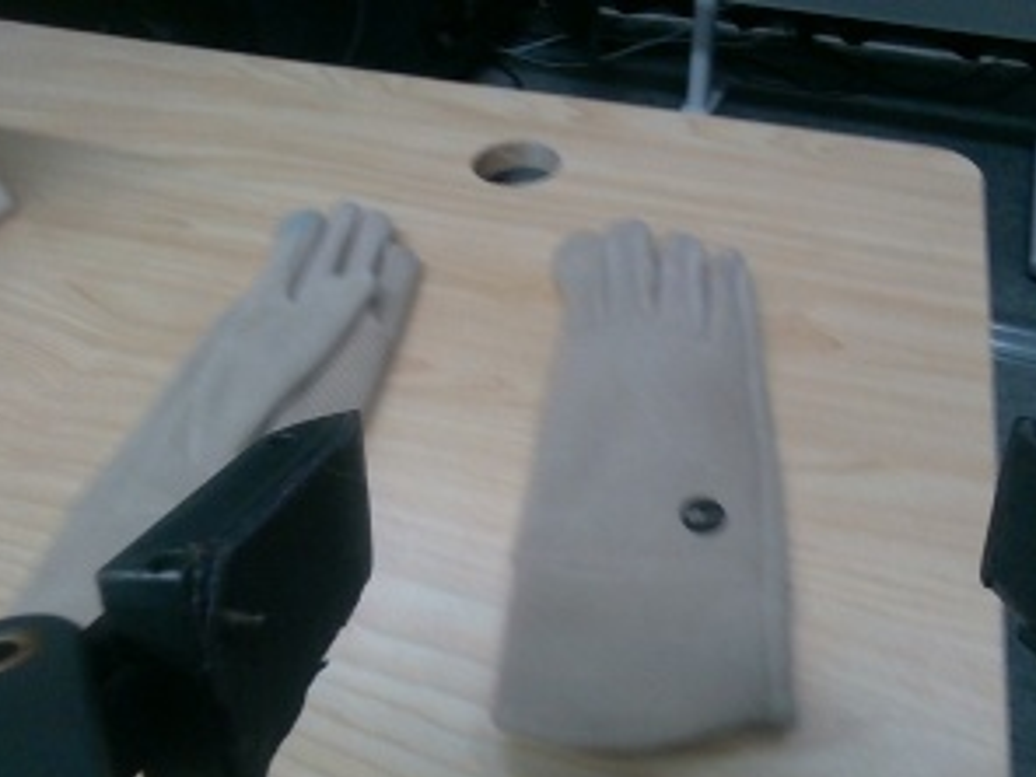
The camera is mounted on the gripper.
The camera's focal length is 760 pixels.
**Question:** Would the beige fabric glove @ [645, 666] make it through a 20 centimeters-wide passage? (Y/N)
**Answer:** Y.

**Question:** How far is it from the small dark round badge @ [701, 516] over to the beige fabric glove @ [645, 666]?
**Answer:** 6 centimeters.

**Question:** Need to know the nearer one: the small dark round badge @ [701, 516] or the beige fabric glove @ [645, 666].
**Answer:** The beige fabric glove.

